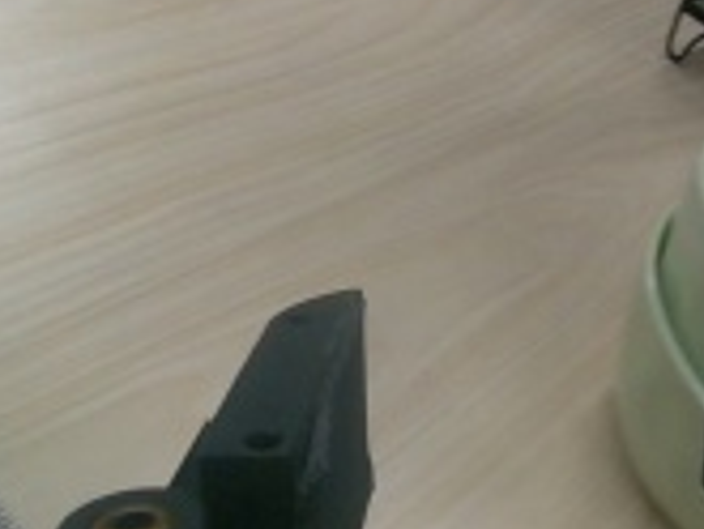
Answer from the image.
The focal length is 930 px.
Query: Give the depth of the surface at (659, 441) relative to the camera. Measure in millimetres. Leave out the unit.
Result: 222
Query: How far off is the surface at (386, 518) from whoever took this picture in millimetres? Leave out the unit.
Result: 229
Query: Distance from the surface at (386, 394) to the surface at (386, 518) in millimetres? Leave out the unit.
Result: 38
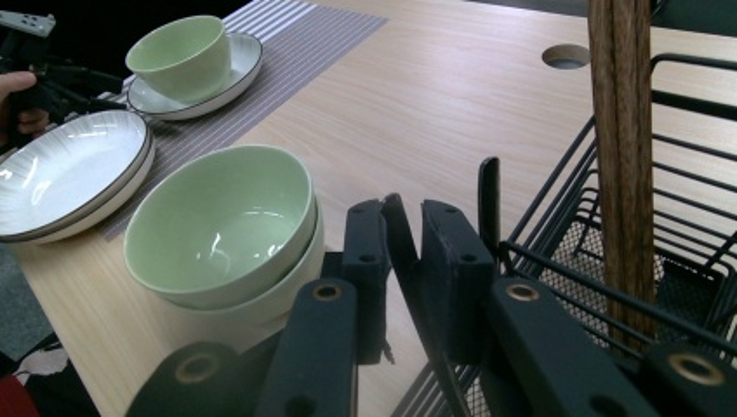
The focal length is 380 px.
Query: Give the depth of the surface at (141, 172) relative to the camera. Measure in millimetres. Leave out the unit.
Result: 377
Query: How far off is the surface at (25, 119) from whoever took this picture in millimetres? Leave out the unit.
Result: 455
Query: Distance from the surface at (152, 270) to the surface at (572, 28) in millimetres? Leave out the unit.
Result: 492
